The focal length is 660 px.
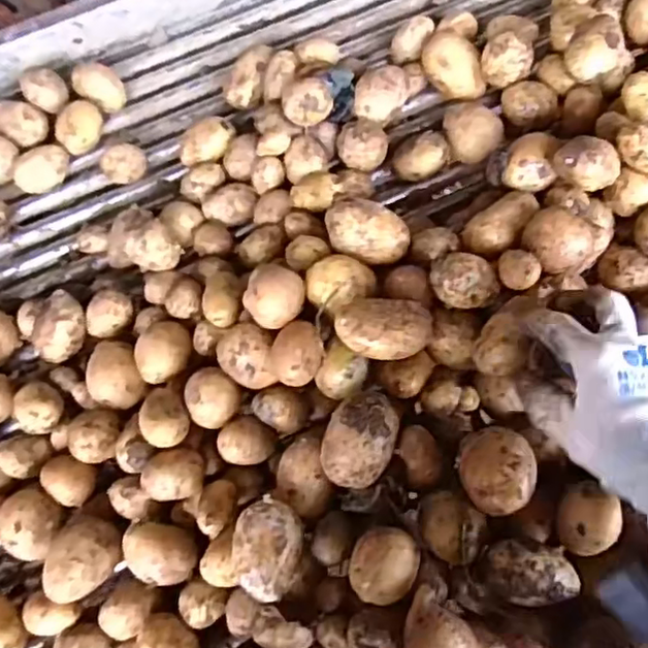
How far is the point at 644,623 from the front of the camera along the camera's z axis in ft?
1.031

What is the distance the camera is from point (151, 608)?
0.498 metres

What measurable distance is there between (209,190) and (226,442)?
25.0 centimetres

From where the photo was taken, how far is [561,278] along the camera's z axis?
1.662 feet

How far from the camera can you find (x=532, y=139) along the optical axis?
0.544 meters

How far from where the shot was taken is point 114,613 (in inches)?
19.44

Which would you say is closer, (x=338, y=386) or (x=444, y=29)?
(x=338, y=386)

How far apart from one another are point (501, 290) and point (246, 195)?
255mm

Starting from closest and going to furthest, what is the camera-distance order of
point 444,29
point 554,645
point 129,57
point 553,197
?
1. point 554,645
2. point 553,197
3. point 444,29
4. point 129,57

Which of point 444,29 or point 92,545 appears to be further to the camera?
point 444,29

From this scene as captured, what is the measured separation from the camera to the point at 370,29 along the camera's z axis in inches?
27.74

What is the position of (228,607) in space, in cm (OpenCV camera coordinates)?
(-6.9, 20.9, 49.0)

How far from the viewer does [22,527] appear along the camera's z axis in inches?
20.44

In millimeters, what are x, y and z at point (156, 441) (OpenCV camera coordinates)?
(-126, 89, 515)

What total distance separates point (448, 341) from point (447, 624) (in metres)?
0.204

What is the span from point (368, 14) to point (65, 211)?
371 millimetres

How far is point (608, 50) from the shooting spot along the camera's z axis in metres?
0.563

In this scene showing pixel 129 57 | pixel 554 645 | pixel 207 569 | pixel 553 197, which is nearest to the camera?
pixel 554 645

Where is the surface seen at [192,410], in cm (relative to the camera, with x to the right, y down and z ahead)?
(-10.0, 6.7, 52.2)

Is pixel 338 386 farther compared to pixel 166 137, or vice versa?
pixel 166 137

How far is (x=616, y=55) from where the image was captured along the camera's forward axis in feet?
1.869

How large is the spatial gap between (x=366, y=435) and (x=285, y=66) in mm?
385

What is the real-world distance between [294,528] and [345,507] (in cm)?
4.2
